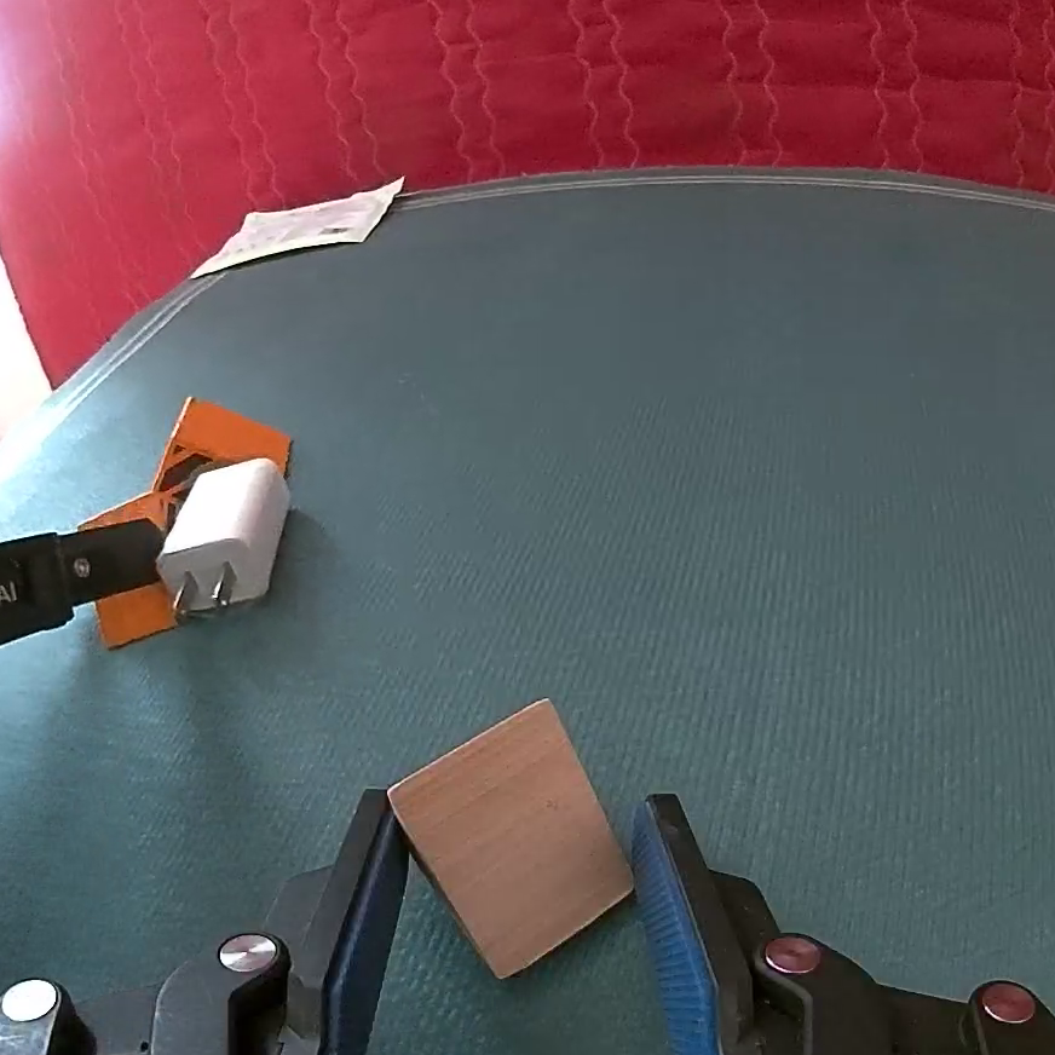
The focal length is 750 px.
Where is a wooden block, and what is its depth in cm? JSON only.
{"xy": [509, 831], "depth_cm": 11.6}
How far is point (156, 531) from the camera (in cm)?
19.6
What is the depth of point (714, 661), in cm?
15.9
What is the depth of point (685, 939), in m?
0.083
